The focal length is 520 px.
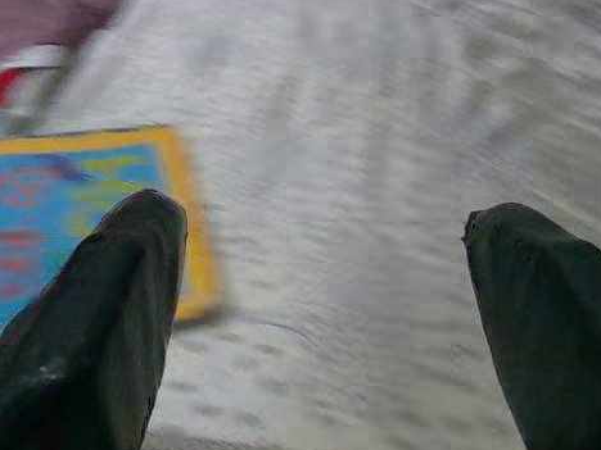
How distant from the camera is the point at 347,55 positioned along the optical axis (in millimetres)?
465

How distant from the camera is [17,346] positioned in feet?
0.194

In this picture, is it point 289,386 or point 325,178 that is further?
point 325,178

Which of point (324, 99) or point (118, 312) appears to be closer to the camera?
point (118, 312)

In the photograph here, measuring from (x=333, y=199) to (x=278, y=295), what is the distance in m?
0.082

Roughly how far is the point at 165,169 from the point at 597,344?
297mm

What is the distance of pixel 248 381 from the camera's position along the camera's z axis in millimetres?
235

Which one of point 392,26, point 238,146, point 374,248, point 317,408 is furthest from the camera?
point 392,26

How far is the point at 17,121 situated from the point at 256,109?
17.0 cm

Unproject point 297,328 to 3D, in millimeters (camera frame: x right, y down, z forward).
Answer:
(-2, 50, 255)

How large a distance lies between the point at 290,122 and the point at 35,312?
0.332m

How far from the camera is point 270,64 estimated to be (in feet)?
1.462

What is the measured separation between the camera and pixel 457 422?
227mm

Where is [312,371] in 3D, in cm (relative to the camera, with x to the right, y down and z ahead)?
(0.5, 6.6, 24.0)

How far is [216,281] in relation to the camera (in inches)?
10.73

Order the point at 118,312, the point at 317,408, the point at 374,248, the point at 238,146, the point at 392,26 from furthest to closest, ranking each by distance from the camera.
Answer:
1. the point at 392,26
2. the point at 238,146
3. the point at 374,248
4. the point at 317,408
5. the point at 118,312

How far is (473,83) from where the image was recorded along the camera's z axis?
441 mm

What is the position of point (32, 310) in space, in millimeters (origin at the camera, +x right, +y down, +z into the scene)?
(-32, 10, 63)

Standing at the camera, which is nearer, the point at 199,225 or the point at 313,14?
the point at 199,225

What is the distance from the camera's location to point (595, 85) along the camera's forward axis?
17.74 inches

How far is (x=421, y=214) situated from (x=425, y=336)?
87 millimetres

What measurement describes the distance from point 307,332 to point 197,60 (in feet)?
0.946

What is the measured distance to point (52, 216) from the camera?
11.40 inches
